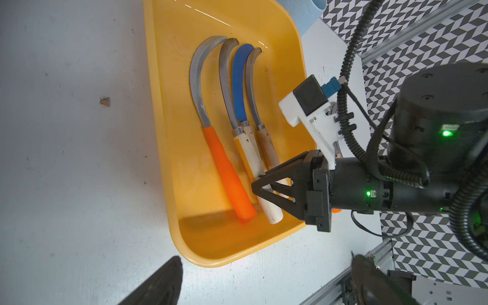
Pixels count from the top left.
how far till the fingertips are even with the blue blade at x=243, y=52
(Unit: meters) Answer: 0.286 metres
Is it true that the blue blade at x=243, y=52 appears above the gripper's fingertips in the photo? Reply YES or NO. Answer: YES
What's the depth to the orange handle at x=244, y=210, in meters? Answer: 0.254 metres
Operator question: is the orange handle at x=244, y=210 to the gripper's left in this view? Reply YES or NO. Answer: YES
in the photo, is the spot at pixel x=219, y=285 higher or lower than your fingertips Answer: lower
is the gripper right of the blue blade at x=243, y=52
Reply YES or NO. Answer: YES
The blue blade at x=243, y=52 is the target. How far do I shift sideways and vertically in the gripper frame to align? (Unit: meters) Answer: 0.018 metres left, 0.110 metres up
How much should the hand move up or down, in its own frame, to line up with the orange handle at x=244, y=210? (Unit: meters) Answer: 0.090 metres down
